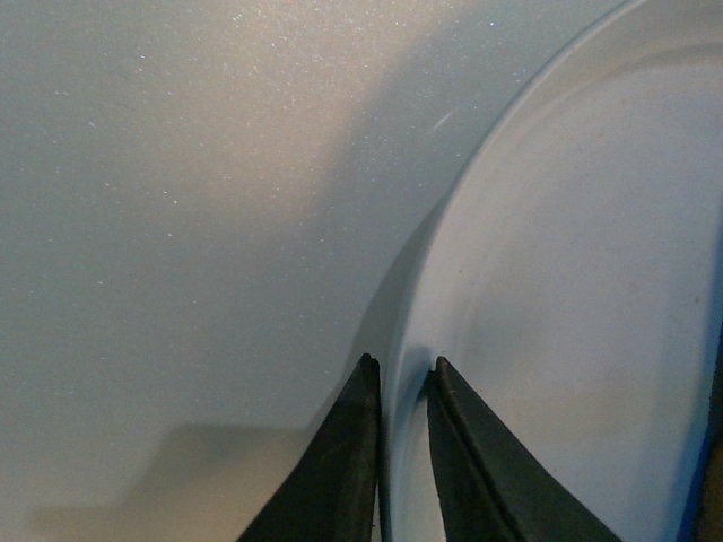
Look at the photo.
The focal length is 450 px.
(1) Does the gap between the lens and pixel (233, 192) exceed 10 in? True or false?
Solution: false
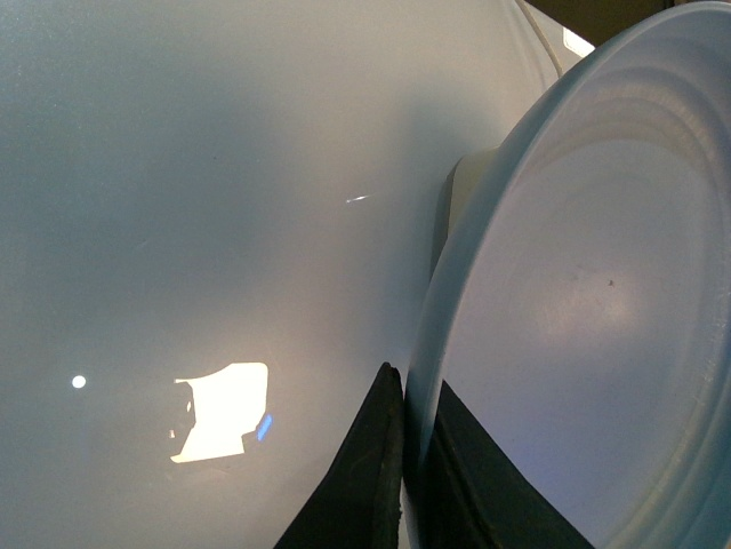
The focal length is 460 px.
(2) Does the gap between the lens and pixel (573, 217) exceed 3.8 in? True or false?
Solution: true
